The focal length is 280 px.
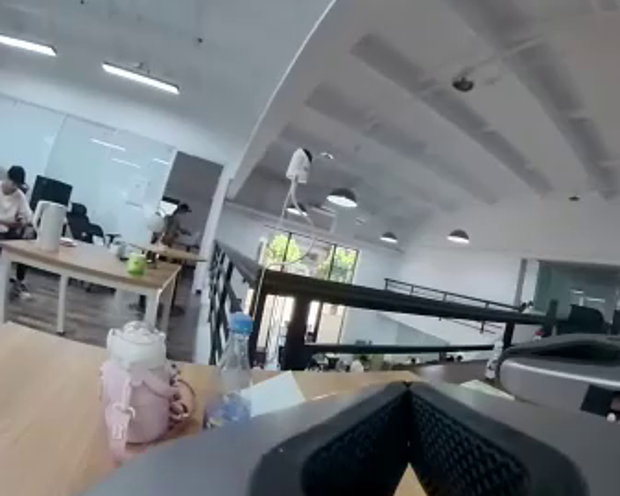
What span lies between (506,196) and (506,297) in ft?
7.891

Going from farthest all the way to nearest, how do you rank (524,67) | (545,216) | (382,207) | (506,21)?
(382,207) → (545,216) → (524,67) → (506,21)

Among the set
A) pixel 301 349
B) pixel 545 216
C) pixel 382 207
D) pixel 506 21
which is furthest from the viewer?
pixel 382 207

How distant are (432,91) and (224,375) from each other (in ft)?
13.175

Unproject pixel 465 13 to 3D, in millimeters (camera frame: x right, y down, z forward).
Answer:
(1206, -2151, 1772)

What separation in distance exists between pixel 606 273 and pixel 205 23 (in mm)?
8159

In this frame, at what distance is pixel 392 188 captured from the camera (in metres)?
6.440

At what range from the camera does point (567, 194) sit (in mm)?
4058

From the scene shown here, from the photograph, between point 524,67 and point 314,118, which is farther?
point 314,118

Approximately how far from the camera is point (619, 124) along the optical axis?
6.217 ft

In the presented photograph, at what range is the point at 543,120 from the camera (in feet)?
9.015

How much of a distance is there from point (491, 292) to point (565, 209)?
2.462m

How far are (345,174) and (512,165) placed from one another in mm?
3743

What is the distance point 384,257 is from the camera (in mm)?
7015

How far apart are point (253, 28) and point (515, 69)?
325.0 centimetres

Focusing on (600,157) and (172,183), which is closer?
(600,157)

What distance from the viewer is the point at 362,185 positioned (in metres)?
6.659

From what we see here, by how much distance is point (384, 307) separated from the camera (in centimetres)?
109.9

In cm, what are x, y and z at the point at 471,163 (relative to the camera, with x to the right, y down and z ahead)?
(297.5, -167.6, 454.0)

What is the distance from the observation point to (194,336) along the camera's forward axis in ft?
10.070

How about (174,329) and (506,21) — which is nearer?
(506,21)

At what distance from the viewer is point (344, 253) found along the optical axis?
634.5 centimetres

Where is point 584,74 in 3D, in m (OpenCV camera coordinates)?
(2.705, -1.942, 1.688)
